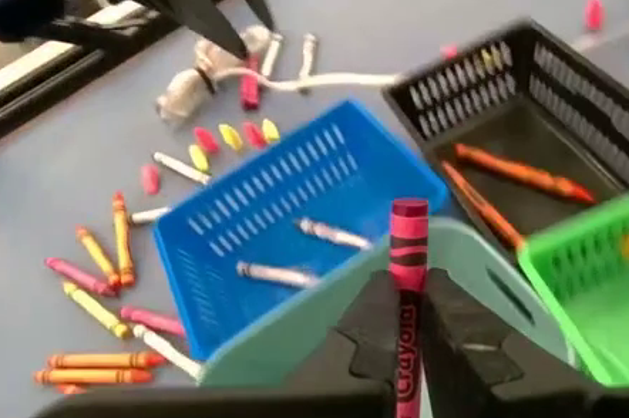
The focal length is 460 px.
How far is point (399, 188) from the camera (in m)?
0.295
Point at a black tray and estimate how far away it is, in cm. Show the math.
Location: (531, 105)
Opposite edges: (501, 32), (575, 181)
Size in the image = √((575 − 501)² + (181 − 32)²) = 166 px
Physical size ≈ 11.1 cm
Distance = focal length × physical size / size in the image = 460 × 11.1 / 166 = 30.8 cm
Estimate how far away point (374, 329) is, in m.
0.073
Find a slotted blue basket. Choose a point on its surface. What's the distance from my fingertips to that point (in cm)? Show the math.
Where the fingertips would meet: pixel (414, 295), depth ≈ 10.9 cm
Slotted blue basket: pixel (332, 175), depth ≈ 32.7 cm
Forward = object depth − fingertip depth = 32.7 − 10.9 = 21.8 cm
Right of the fingertips ≈ -3.6 cm
Down from the fingertips ≈ -4.7 cm
Straight-line distance = √(forward² + right² + down²) = √(21.8² + (-3.6)² + (-4.7)²) = 22.6 cm
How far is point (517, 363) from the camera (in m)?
0.063
